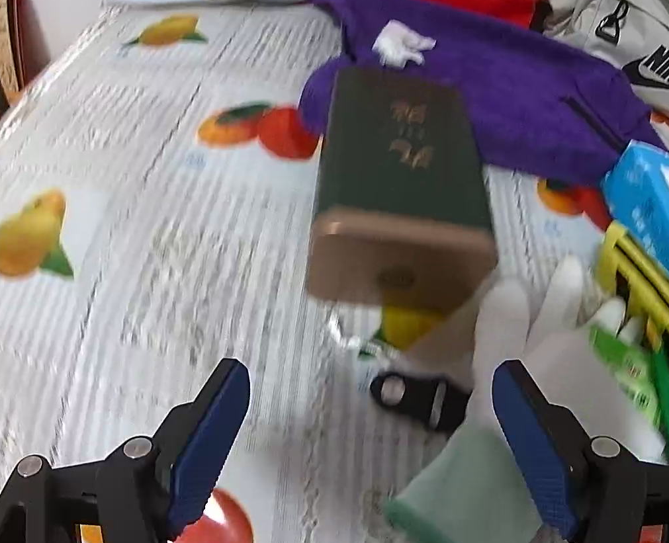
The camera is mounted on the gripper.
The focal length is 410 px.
How far back from the lens is the white glove @ column 511, row 330? Answer in m. Number only.
Answer:
0.182
How long would a straight line from the bed @ column 79, row 198 to the point at column 237, row 494 be? Answer in m. Number only.
Answer:
0.191
what depth is the bed @ column 79, row 198 at
Answer in m. Number only.
Answer:
0.214
Check the photo: how much farther is the point at column 308, row 70 than the point at column 44, row 402? Answer in m. Number only.
Answer:
0.149
What's the spatial distance between the point at column 381, row 211 and the white glove @ column 511, row 330? Answer in m. Number only.
Answer:
0.088
If I'm looking through this camera, how far away is the point at column 312, row 542? Answer in m. Number only.
Answer:
0.145
